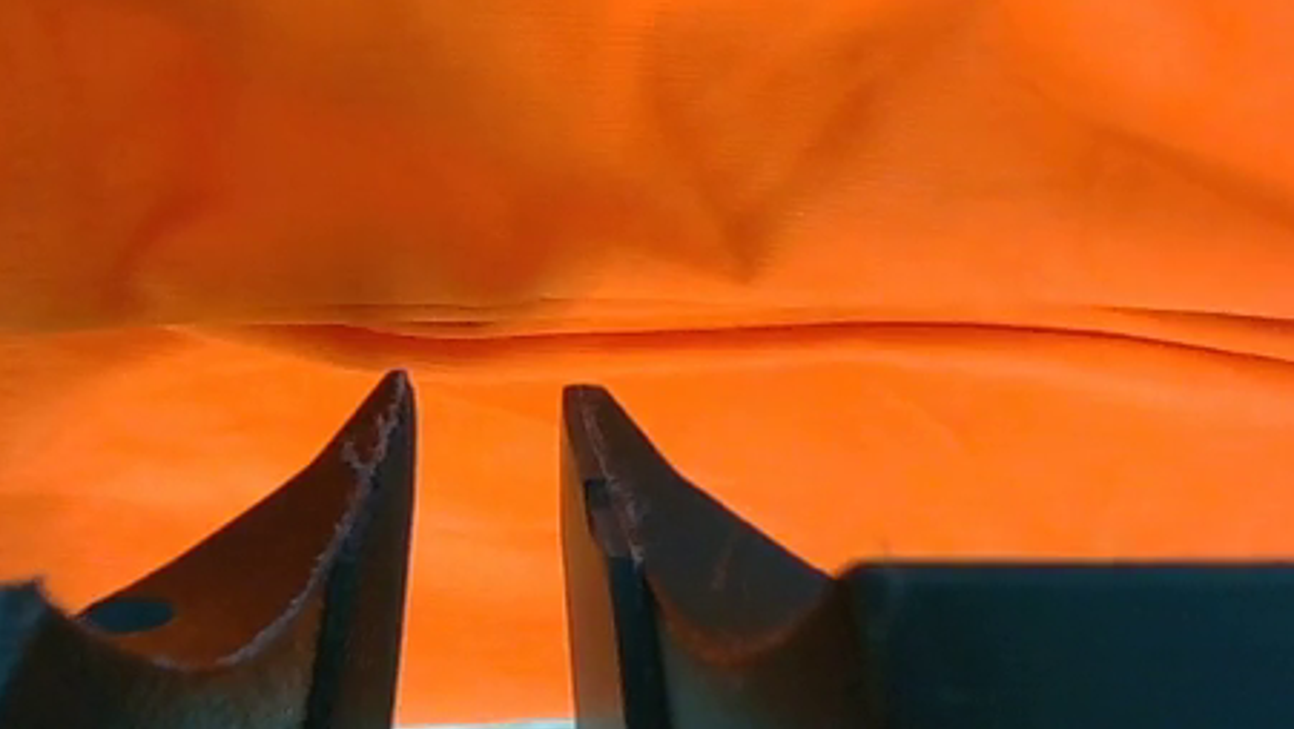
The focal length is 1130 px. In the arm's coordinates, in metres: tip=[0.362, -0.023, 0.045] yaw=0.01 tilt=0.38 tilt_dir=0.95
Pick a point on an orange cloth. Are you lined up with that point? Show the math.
Orange cloth: pixel (839, 12)
Where the gripper would land: (459, 304)
Gap right in the image ≈ 0.058 m
Gap up in the image ≈ 0.038 m
Image right, in the arm's axes = (cos(yaw), sin(yaw)) = (cos(0.01), sin(0.01)) = (1.000, 0.010)
Image up, in the arm's axes = (-sin(yaw), cos(yaw)) = (-0.010, 1.000)
Move = gap right · image right + gap up · image up = 0.058 · (1.000, 0.010) + 0.038 · (-0.010, 1.000) = (0.058, 0.039) m
Target = tip + move = (0.362, -0.023) + (0.058, 0.039) = (0.420, 0.016) m
Distance to move = √(0.058² + 0.039²) = 0.070 m
Lined up (within 0.02 m)? 0.070 ≥ 0.02, so no
